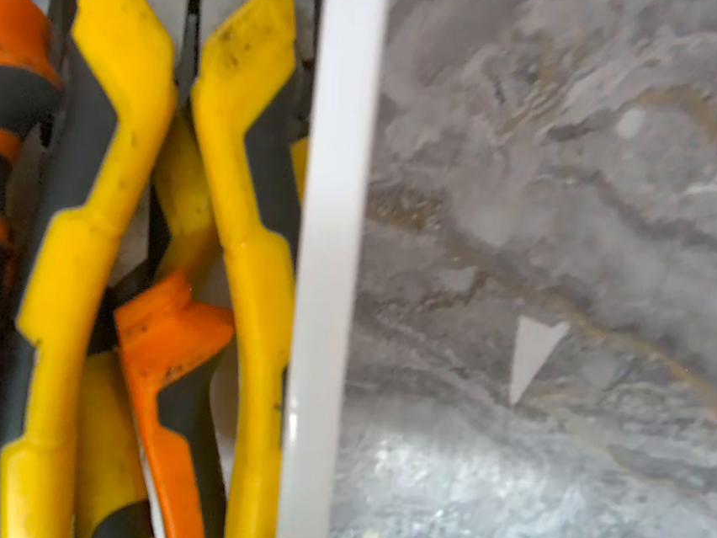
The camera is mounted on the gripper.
distance camera to pixel (6, 88):
8.9 centimeters
camera depth of pixel (274, 187):
8.9 centimeters
pixel (698, 378) camera range:
12.5 centimeters
camera proximity pixel (592, 141) vs pixel (90, 80):
pixel (90, 80)
camera-to-pixel (671, 43) distance:
11.4 centimeters
